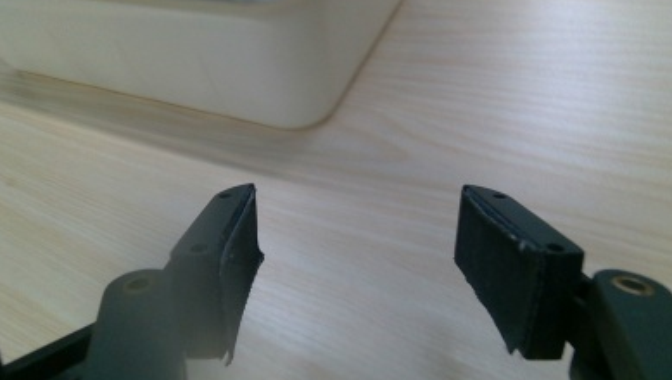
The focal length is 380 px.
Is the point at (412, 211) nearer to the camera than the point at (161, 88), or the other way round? The point at (412, 211)
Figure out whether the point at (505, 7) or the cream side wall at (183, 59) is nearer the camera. The cream side wall at (183, 59)
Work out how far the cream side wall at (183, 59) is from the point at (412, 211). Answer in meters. 0.135 meters
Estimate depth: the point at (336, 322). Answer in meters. 0.142 meters
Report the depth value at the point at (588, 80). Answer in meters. 0.210 meters
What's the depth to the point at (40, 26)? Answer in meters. 0.212 meters
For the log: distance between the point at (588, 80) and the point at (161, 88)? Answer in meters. 0.242 meters
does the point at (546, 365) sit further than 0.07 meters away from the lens Yes
